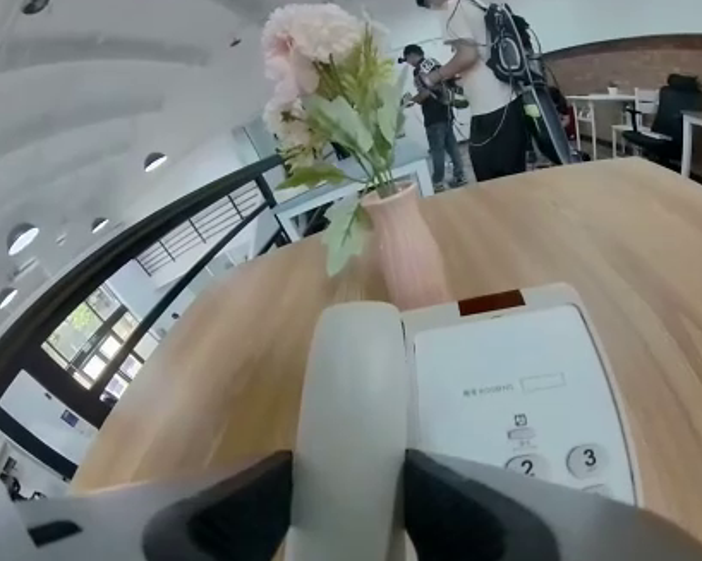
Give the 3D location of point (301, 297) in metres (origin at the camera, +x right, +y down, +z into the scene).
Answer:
(-0.079, 0.026, 0.410)

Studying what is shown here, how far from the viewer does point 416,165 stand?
1124mm

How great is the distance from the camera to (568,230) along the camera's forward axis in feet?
0.955

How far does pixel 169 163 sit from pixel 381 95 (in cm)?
742.6

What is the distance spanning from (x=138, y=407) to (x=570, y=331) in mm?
570

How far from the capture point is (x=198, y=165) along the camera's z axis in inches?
223.24

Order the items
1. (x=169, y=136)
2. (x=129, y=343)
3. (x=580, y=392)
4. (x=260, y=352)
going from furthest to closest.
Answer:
(x=169, y=136) > (x=129, y=343) > (x=260, y=352) > (x=580, y=392)

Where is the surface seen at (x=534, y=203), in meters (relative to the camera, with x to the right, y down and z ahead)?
(0.303, -0.139, 0.384)

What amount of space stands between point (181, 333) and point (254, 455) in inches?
17.01

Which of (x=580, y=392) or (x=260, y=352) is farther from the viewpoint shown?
(x=260, y=352)

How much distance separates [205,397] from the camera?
29.2 cm

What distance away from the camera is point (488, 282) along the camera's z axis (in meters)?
0.271

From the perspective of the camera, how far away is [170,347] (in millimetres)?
475

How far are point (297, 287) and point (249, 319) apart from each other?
99 mm

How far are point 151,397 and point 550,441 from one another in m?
0.517

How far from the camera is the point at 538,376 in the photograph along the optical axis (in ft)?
0.353

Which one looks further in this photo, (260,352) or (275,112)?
(260,352)

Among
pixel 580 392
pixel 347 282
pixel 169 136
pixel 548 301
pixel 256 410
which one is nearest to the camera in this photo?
pixel 580 392

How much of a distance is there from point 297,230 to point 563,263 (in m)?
1.279

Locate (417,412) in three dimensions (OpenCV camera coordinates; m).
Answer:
(0.035, 0.068, 0.121)

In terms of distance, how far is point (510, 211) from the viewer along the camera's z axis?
388 millimetres

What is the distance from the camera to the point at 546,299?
0.438 feet

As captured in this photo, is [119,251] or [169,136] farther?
[169,136]
